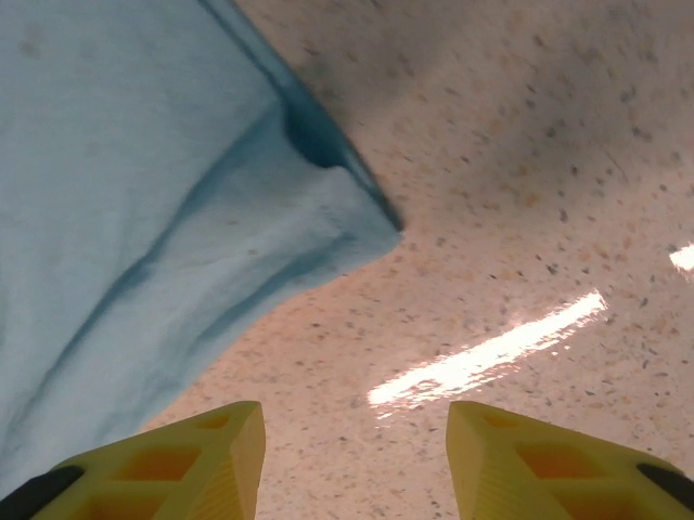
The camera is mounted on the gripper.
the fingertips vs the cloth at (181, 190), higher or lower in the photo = lower
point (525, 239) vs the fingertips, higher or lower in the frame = higher
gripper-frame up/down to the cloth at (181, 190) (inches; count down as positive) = -1
